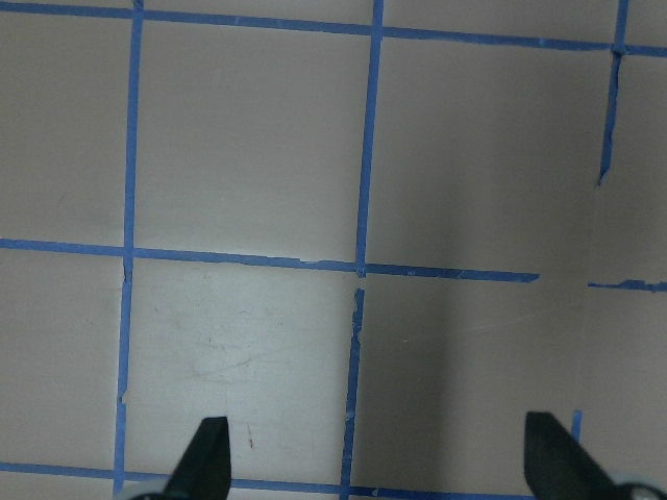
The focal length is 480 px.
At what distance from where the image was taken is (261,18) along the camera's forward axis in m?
0.485

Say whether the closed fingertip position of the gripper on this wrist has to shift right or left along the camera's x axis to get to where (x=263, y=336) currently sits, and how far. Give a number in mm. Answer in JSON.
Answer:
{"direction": "left", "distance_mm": 89}

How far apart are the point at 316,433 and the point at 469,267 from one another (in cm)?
23.9

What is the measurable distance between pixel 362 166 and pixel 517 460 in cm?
35.5

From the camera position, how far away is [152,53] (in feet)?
1.596

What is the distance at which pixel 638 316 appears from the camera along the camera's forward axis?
50.8 centimetres

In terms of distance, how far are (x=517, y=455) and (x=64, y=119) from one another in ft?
1.932

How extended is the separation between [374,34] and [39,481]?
1.927 ft

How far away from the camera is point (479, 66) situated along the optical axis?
1.606 ft

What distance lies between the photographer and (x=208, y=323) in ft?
1.658

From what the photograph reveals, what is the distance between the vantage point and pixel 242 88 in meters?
0.489

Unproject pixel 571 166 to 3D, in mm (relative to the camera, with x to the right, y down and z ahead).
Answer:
(242, -88, 497)

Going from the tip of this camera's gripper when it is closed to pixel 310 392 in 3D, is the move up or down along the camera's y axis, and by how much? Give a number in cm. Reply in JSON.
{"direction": "down", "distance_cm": 9.1}

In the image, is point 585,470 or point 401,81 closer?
point 585,470

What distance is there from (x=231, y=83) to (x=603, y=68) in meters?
0.378

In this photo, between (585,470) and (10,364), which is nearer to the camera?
(585,470)

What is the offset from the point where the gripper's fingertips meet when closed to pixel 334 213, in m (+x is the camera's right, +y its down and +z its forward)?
(-0.015, -0.098, 0.338)

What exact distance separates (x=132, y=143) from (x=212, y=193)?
9.4 centimetres

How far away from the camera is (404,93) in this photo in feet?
1.610

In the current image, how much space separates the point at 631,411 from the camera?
0.514 m

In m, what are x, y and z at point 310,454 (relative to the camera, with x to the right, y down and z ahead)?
(-0.028, 0.216, 0.515)

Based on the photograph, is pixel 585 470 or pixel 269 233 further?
pixel 269 233

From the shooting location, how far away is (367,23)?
486 millimetres

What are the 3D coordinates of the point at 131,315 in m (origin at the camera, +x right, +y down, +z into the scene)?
(-0.213, 0.066, 0.504)

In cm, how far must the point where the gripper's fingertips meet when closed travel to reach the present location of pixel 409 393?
36.9
